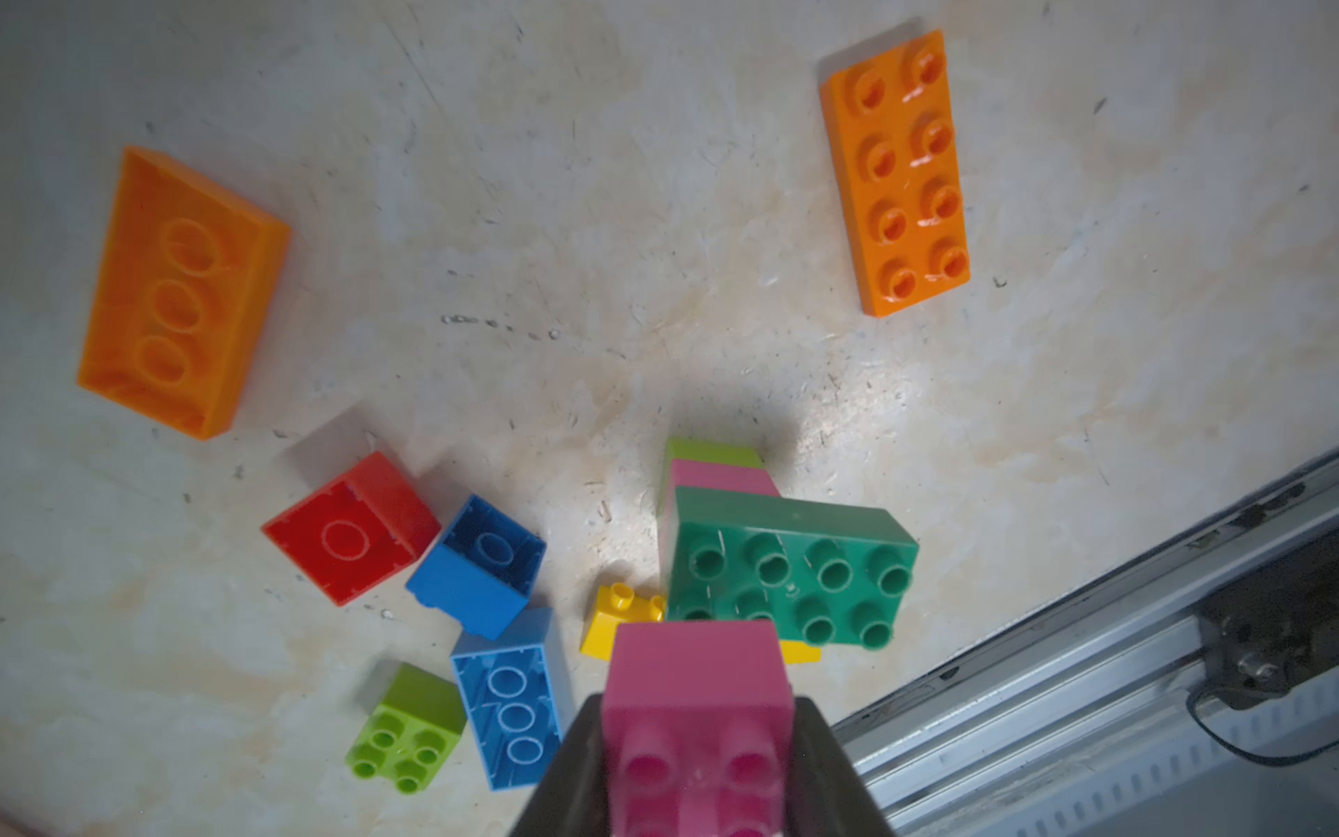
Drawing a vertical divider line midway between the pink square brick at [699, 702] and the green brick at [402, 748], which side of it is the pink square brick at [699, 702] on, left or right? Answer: Right.
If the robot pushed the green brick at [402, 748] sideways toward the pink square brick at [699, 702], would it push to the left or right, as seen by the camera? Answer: Right.
